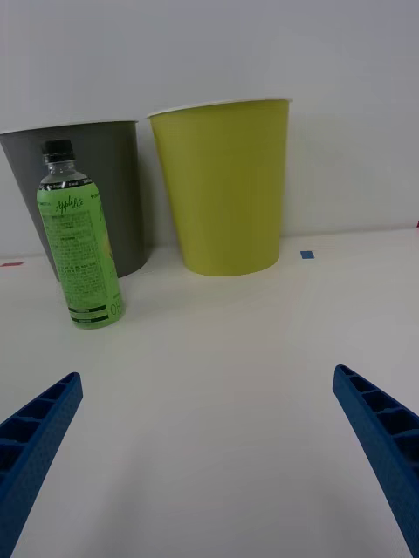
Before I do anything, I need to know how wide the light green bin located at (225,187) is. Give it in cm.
17.0 cm.

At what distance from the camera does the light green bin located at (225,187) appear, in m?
0.450 m.

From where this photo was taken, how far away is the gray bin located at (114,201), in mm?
499 mm.

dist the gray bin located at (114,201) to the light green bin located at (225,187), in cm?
16.7 cm.

